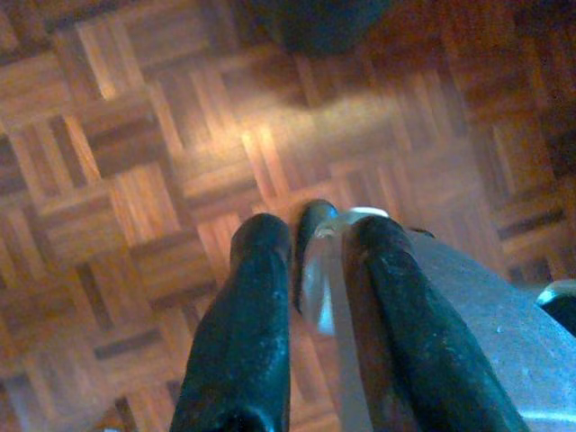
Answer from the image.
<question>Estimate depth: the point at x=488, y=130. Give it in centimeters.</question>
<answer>64.3 cm.</answer>
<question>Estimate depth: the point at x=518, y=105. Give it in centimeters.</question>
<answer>64.2 cm.</answer>
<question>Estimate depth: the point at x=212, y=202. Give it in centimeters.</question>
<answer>63.0 cm.</answer>
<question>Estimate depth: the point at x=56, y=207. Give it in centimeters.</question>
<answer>62.7 cm.</answer>
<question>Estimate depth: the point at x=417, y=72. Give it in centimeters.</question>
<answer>62.0 cm.</answer>
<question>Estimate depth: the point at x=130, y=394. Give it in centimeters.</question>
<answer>66.3 cm.</answer>
